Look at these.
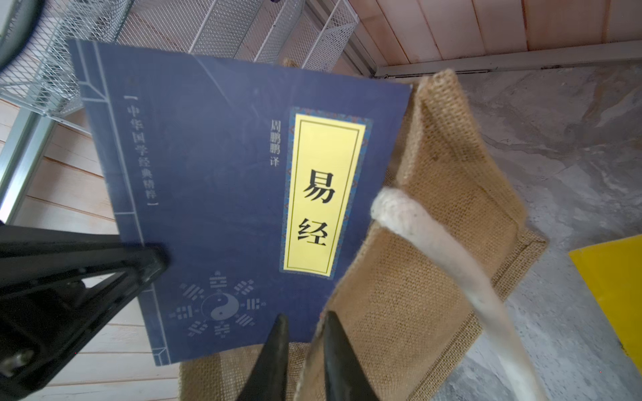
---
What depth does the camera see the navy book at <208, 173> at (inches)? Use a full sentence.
The depth at the navy book at <208, 173> is 4 inches.
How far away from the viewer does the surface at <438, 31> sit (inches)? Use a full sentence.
The camera is separated from the surface at <438, 31> by 14 inches.
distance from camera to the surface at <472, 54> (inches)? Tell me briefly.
The depth at the surface at <472, 54> is 13 inches.
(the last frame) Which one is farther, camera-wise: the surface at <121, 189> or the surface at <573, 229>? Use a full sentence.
Of the surface at <121, 189> and the surface at <573, 229>, the one farther from the camera is the surface at <573, 229>.
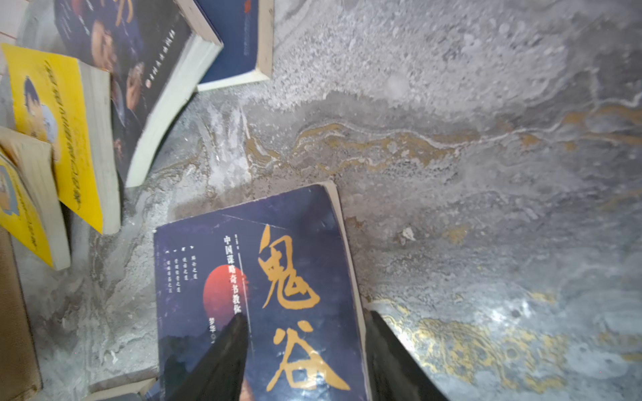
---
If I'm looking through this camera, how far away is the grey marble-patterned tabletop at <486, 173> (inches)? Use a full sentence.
The camera is separated from the grey marble-patterned tabletop at <486, 173> by 4 inches.
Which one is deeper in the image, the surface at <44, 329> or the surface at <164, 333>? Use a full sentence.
Of the surface at <164, 333> and the surface at <44, 329>, the more remote from the camera is the surface at <44, 329>.
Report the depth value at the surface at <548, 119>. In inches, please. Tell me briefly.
The depth at the surface at <548, 119> is 4 inches.
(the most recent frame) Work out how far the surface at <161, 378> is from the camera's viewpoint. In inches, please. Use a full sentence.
Along the camera's viewing axis, the surface at <161, 378> is 6 inches out.
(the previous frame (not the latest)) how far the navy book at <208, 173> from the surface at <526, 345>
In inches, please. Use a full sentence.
Measured in 3D, the distance from the navy book at <208, 173> to the surface at <526, 345> is 12 inches.
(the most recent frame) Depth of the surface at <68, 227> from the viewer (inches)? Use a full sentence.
The camera sees the surface at <68, 227> at a depth of 11 inches.
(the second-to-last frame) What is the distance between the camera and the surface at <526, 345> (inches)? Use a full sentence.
The photo places the surface at <526, 345> at a depth of 8 inches.
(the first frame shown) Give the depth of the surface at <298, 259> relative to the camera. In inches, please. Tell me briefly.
The surface at <298, 259> is at a depth of 5 inches.
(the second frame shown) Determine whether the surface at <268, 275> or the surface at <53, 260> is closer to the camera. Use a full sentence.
When the surface at <268, 275> and the surface at <53, 260> are compared by distance to the camera, the closer is the surface at <268, 275>.
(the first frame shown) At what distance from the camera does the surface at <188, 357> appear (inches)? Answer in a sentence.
The distance from the camera to the surface at <188, 357> comes out to 5 inches.
